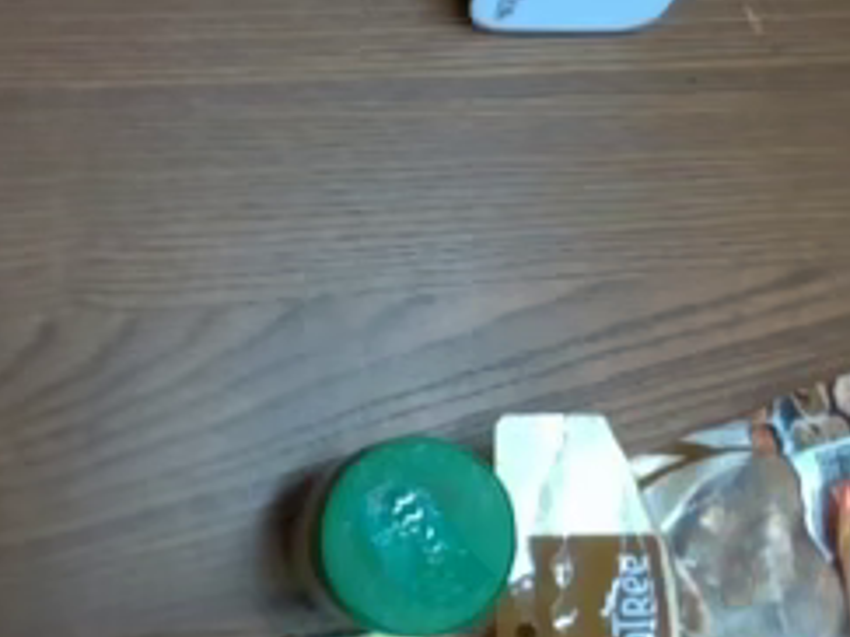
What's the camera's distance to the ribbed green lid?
370 millimetres.
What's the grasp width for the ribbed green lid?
65 millimetres.
